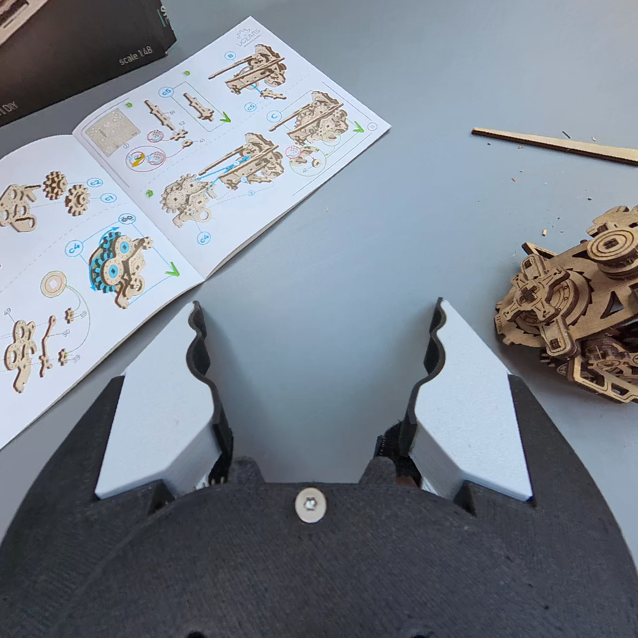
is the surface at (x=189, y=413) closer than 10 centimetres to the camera Yep.
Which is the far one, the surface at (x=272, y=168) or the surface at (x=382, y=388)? The surface at (x=272, y=168).
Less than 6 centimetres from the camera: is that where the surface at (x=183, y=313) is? Nope.
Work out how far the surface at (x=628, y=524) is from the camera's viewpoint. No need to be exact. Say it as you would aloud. Twelve centimetres.
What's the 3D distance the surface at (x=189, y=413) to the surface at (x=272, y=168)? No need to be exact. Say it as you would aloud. Fifteen centimetres.
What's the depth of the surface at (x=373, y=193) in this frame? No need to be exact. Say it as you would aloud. Sixteen centimetres.
